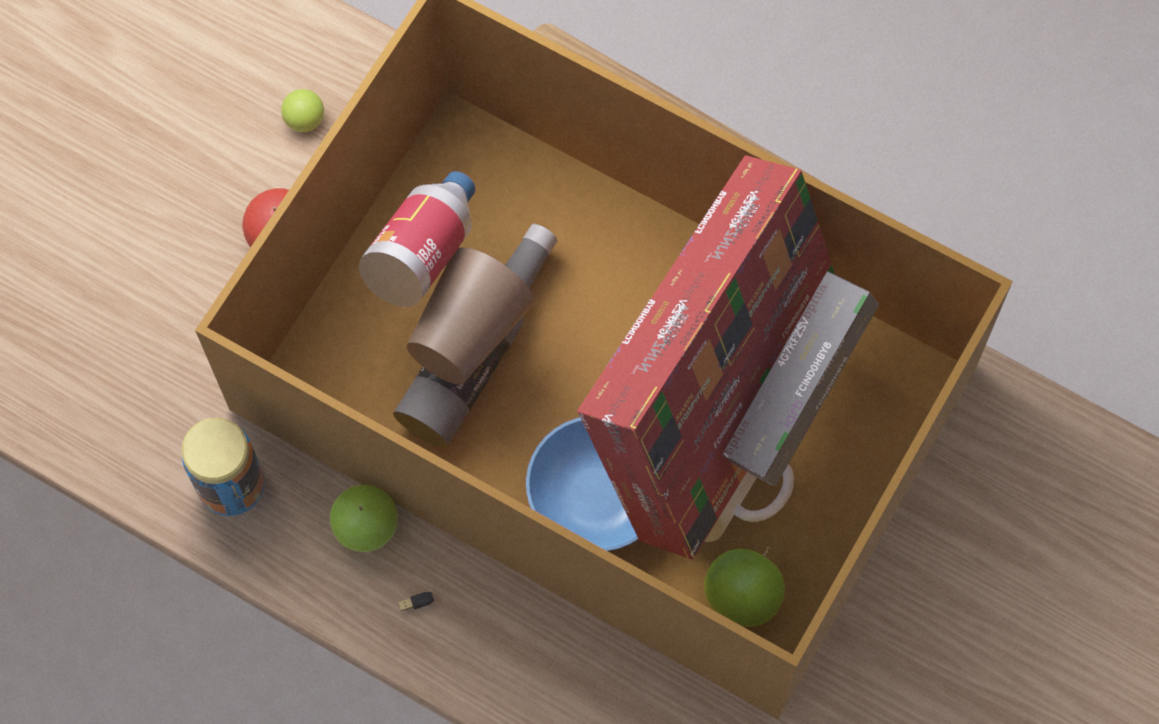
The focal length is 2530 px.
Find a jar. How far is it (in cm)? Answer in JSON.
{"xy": [223, 466], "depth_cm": 228.7}
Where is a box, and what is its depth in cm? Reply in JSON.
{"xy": [705, 355], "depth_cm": 215.9}
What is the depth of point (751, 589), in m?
2.287
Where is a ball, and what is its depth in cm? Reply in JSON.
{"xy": [302, 110], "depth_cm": 248.8}
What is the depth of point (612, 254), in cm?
247.5
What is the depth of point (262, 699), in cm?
307.1
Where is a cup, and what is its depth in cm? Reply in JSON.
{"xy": [468, 315], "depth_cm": 230.1}
